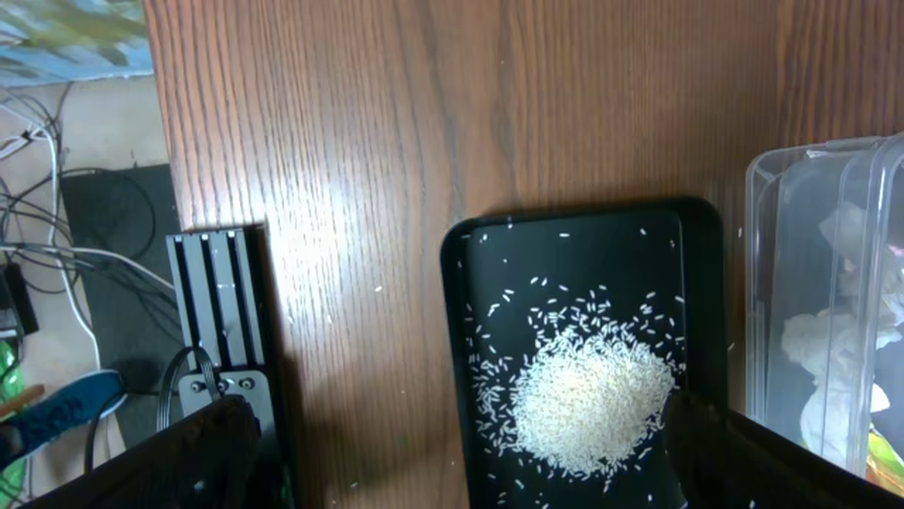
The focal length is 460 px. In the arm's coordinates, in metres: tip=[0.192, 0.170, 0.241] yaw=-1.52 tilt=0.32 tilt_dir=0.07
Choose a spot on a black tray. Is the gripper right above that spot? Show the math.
Black tray: at (664, 259)
Spot straight below the gripper: (455, 254)
Offset right in the picture: about 0.157 m
Offset up in the picture: about -0.003 m
Picture right, in the arm's axes = (cos(yaw), sin(yaw)) = (cos(-1.52), sin(-1.52)) = (0.051, -0.999)
Picture up, in the arm's axes = (-sin(yaw), cos(yaw)) = (0.999, 0.051)
Move = offset right * picture right + offset up * picture up = 0.157 * (0.051, -0.999) + (-0.003) * (0.999, 0.051) = (0.005, -0.157) m
Goal = tip + move = (0.192, 0.170) + (0.005, -0.157) = (0.197, 0.013) m
Distance to move = sqrt(0.005^2 + (-0.157)^2) = 0.157 m
Lined up (within 0.02 m)? 0.157 >= 0.02, so no
